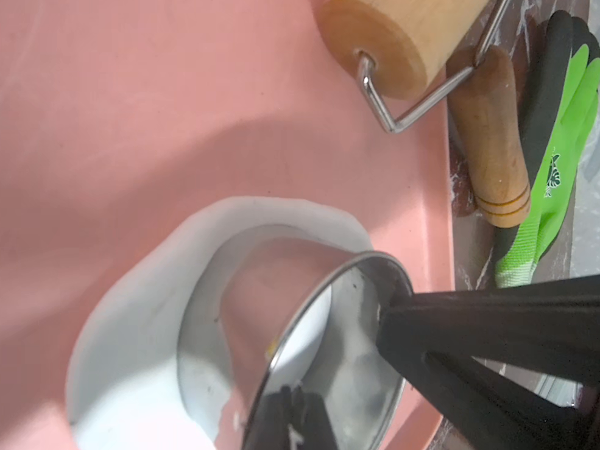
(1) What's the remaining forward stroke to the pink tray at (19, 53)?
Solution: 2 cm
(2) how much to move the arm left or right and up or down so it lines up with the wooden roller at (401, 10)
Solution: 3 cm to the right / 8 cm up
(3) how far sideways is the green glove at (571, 42) from the tool tip
Solution: 20 cm to the right
(4) How much more forward travel do the fingers need to be level with the green glove at (571, 42)?
Solution: 23 cm
(5) What lateral and vertical jog brings the TCP onto the line toward the pink tray at (19, 53)?
Solution: 5 cm to the left / 7 cm up
